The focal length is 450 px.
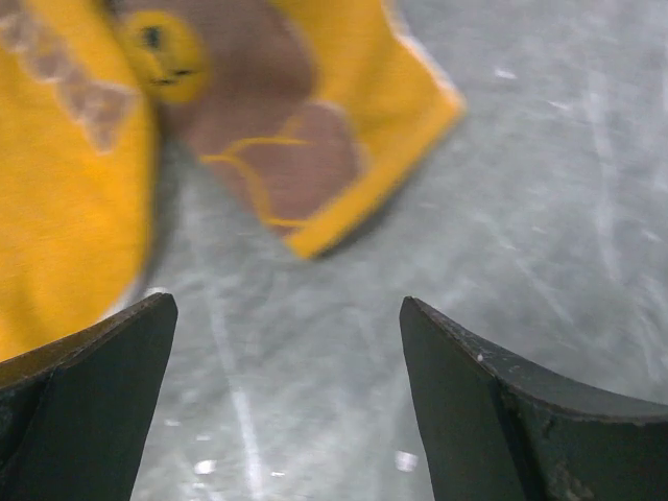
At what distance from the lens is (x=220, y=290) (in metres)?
0.232

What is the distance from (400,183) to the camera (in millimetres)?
245

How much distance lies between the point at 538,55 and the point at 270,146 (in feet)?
0.523

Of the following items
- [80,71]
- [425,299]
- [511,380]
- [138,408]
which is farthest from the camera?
[425,299]

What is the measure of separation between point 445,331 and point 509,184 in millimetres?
167

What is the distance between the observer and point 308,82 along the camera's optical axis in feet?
0.740

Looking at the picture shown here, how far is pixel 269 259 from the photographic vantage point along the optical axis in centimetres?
23.6

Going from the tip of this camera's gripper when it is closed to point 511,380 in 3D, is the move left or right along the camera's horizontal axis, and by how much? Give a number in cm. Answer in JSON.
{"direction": "right", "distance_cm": 4.8}

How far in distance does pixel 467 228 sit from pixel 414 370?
13.2 cm

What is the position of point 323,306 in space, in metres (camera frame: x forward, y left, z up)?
(0.239, 0.006, -0.029)

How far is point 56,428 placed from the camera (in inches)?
3.04

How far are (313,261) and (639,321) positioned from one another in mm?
185

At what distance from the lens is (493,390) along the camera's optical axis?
8.1cm

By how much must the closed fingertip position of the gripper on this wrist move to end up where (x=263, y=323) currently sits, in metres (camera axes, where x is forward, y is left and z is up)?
(0.086, 0.021, -0.020)

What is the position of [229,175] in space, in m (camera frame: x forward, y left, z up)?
(0.219, 0.052, 0.037)

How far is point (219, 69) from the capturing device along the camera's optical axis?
0.680 feet

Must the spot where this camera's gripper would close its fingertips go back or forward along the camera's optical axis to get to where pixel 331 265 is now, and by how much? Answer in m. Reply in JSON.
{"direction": "forward", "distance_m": 0.091}

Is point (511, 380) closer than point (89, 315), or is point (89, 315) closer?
point (511, 380)

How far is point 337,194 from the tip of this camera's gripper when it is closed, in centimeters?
7.8

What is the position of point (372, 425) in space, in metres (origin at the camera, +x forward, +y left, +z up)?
(0.240, -0.020, -0.093)

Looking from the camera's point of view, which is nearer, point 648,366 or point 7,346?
point 7,346

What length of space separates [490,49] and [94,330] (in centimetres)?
24.4

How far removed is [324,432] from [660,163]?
23.9 centimetres

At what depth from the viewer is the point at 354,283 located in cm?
24.1

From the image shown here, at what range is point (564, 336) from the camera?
10.01 inches

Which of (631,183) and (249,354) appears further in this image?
(631,183)

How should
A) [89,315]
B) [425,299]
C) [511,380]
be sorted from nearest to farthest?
[511,380], [89,315], [425,299]
